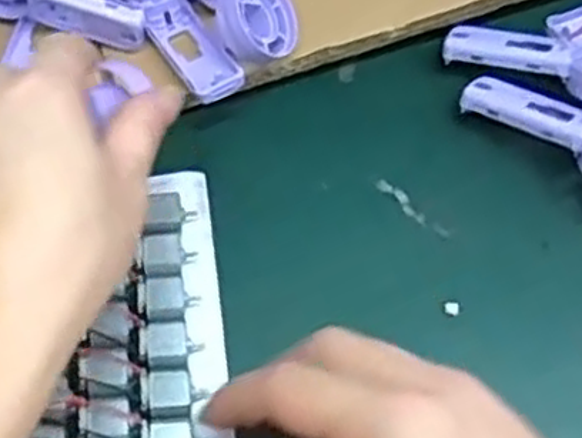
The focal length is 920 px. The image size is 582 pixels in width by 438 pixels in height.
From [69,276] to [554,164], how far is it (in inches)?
9.47

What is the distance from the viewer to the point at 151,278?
385 mm

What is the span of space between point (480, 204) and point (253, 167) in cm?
10.2

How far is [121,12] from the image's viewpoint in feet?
1.361

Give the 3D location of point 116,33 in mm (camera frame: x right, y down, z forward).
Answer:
(-82, -87, 424)

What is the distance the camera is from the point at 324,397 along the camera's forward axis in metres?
0.301

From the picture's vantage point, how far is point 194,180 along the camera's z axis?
16.51 inches

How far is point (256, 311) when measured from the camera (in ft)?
1.302

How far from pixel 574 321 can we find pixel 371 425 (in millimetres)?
144

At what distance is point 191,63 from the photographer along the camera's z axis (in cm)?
42.3

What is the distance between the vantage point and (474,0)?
0.440m

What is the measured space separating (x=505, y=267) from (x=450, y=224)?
29mm

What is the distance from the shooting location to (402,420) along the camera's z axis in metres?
0.290

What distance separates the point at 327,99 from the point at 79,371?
0.176m

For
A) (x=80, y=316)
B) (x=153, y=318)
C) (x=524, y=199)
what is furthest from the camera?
(x=524, y=199)

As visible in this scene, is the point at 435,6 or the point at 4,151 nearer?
the point at 4,151

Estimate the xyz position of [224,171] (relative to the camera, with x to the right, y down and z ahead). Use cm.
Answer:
(-3.1, -2.2, 42.3)

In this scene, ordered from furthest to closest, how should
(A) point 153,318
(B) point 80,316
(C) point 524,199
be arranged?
(C) point 524,199 → (A) point 153,318 → (B) point 80,316

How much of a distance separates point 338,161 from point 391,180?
0.025 meters

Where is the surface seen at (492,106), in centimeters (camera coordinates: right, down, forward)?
(9.0, -5.1, 42.1)

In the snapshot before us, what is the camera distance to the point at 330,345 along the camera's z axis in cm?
32.5

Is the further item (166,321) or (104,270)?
(166,321)

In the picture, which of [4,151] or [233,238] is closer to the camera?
[4,151]
